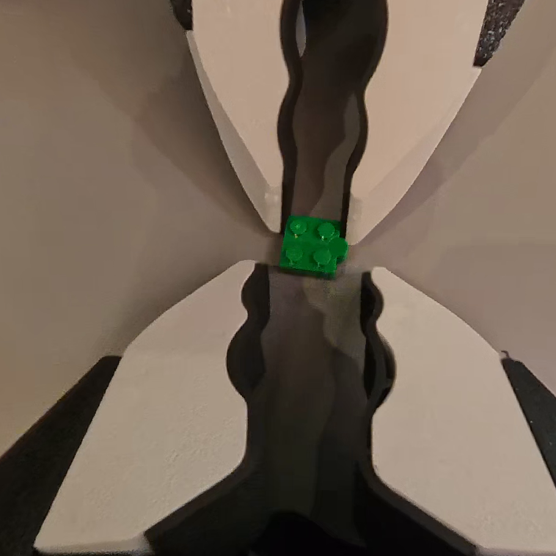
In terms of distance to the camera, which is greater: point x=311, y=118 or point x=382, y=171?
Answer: Point x=311, y=118
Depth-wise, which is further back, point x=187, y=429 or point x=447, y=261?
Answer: Point x=447, y=261
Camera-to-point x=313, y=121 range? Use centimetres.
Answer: Around 16.2 centimeters
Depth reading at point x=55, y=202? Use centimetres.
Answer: Around 15.5 centimeters
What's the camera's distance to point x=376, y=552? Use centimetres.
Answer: Around 7.2 centimeters
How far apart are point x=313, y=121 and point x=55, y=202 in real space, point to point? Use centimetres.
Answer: Around 8.3 centimeters
